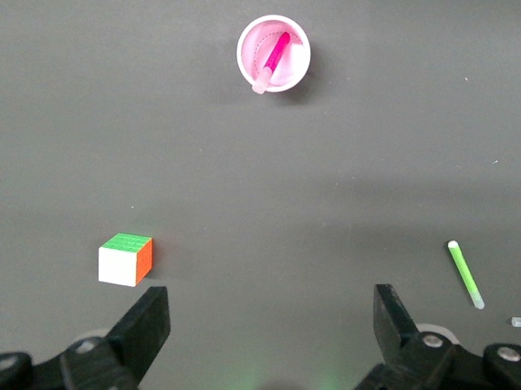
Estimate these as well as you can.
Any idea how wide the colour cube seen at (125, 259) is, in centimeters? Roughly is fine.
about 8 cm
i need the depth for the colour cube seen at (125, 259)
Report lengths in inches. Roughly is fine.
about 22 in
